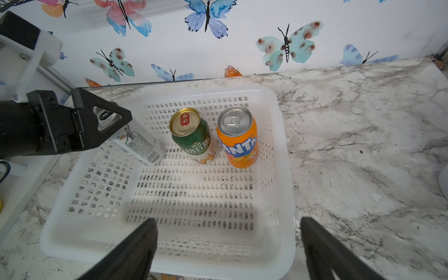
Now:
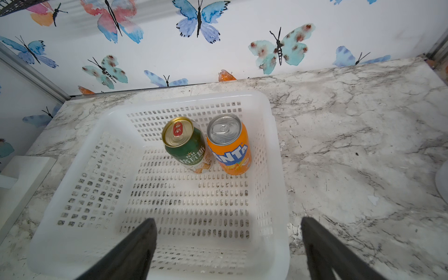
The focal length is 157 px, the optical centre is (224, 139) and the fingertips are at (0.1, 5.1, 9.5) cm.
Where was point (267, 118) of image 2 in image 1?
[274, 113]
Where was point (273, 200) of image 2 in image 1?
[279, 194]
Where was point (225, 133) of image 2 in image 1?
[236, 125]
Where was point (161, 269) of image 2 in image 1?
[169, 255]
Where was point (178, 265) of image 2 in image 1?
[185, 252]
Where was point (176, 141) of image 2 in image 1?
[182, 131]
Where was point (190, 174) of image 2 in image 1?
[196, 167]
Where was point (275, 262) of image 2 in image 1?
[281, 251]
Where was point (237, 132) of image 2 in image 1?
[248, 124]
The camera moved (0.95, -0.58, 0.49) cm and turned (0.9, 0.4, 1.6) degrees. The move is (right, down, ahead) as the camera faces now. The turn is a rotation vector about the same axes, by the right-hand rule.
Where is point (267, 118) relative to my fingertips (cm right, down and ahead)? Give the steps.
Match in image 1: (274, 113)
Lens distortion: small
Without the rotation = (274, 113) rotated by (-0.9, -0.4, -1.6) degrees = (272, 114)
Parallax in x = 272 - 267 = 5 px, too small to triangulate
Depth: about 24.4 cm
Right of the camera: about 6.6 cm
Down from the camera: about -3.0 cm
From the fingertips = (right, down, depth) - fingertips = (6.6, -3.0, 24.4) - (0.1, 5.1, 9.5) = (6.5, -8.1, 14.9) cm
Between the fingers? no
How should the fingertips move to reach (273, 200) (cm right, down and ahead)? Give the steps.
Match in image 1: (279, 194)
Lens distortion: small
Without the rotation = (279, 194) rotated by (-0.9, -0.4, -1.6) degrees = (280, 195)
Parallax in x = 280 - 273 = 7 px, too small to triangulate
Depth: about 18.4 cm
Right of the camera: about 5.7 cm
Down from the camera: about 6.7 cm
From the fingertips = (right, down, depth) - fingertips = (5.7, 6.7, 18.4) - (0.1, 5.1, 9.5) = (5.6, 1.6, 8.9) cm
Between the fingers? no
